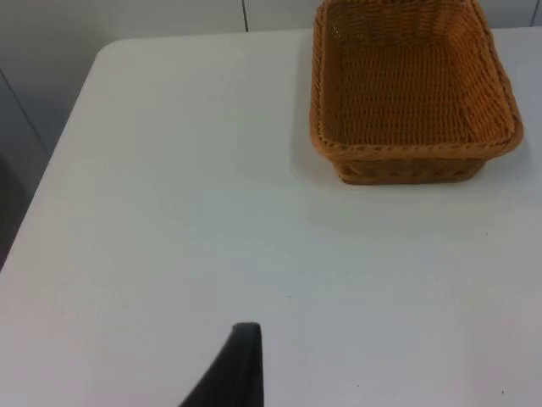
In this picture, how far from the camera is point (14,182)?
=> 1057 millimeters
Need to know if point (95,282) is further from the camera than point (147,75).
=> no
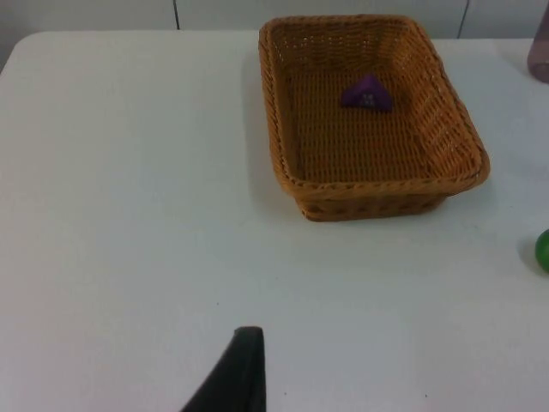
In this picture, how far from the camera is point (121,250)?
=> 504 millimeters
Need to know if point (375,142) is further from the camera than point (61,330).
=> yes
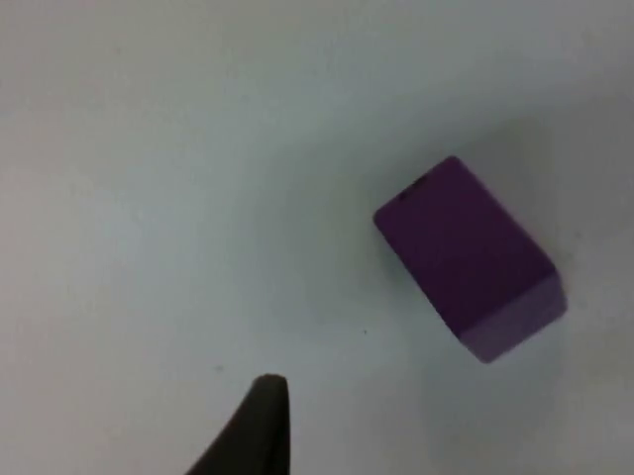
In this picture, how far from the camera is point (201,277)?
=> 180 millimeters
Need to know if point (338,364) is further from the camera than point (517,290).
=> yes
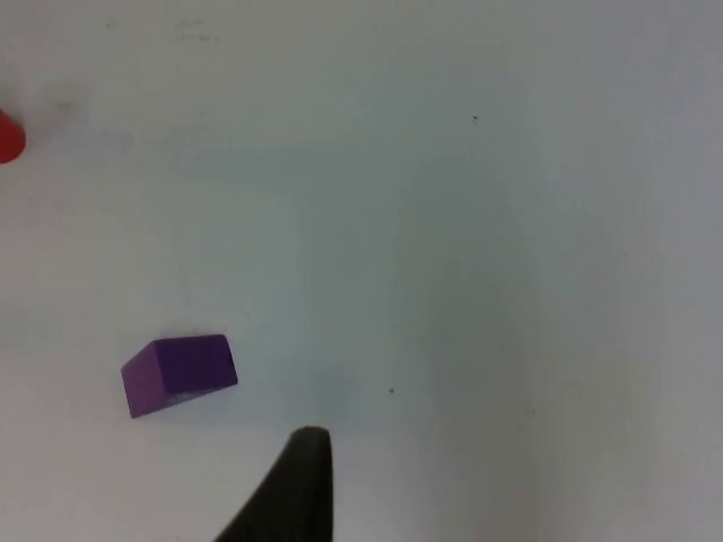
In this picture, how far from the camera is point (427,509)?
=> 347 millimeters
